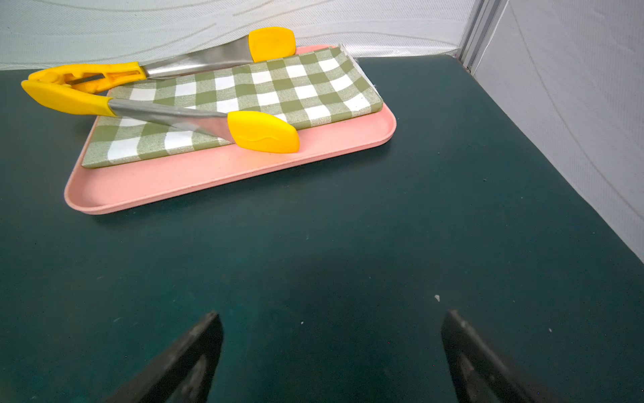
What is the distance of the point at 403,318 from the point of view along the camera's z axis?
0.160m

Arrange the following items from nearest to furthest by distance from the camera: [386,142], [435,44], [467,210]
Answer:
[467,210] < [386,142] < [435,44]

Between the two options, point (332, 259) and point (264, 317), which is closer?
point (264, 317)

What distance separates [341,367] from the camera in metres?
0.143

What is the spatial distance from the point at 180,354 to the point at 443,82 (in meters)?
0.439

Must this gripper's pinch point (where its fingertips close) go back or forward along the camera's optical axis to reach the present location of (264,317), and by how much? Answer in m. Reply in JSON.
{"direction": "forward", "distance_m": 0.062}

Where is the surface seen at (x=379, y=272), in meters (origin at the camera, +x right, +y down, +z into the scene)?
(0.042, 0.054, 0.179)

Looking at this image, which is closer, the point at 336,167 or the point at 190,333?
the point at 190,333

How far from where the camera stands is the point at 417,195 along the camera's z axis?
0.224 metres

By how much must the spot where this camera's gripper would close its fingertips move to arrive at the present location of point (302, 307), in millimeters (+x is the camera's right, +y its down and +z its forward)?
(-17, 22, 67)

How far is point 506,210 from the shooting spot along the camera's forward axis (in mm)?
218

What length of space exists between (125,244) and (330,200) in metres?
0.174

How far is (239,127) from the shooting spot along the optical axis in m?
0.218

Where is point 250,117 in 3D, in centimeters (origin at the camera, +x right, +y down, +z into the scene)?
(-7.1, -7.2, 21.5)

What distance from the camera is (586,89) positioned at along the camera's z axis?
249mm

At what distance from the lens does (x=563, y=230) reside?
20.6cm

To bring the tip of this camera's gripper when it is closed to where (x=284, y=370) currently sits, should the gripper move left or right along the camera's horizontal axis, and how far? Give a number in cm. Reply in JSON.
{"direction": "left", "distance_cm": 2.6}

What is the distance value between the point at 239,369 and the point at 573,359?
0.217 meters

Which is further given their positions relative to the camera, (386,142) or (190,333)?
(386,142)

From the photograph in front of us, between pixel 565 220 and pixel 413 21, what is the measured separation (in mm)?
340

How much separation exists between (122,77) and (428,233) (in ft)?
1.297

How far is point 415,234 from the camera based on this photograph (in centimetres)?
19.9

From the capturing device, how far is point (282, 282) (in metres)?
0.171

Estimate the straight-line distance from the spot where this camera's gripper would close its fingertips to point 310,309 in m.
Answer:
0.071

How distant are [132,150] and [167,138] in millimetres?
33

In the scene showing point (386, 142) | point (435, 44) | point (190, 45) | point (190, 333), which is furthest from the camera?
point (435, 44)

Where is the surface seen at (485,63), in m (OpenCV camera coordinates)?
(0.263, -0.207, 0.371)
